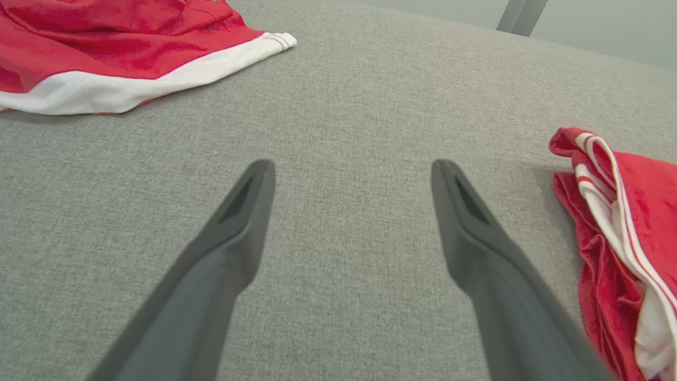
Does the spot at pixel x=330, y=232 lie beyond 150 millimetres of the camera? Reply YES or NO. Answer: YES.
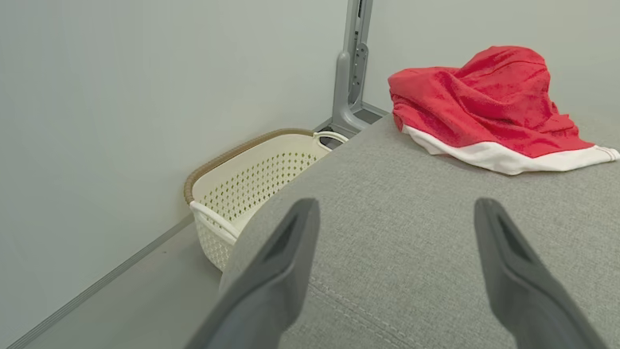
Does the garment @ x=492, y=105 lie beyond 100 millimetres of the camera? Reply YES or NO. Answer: YES.
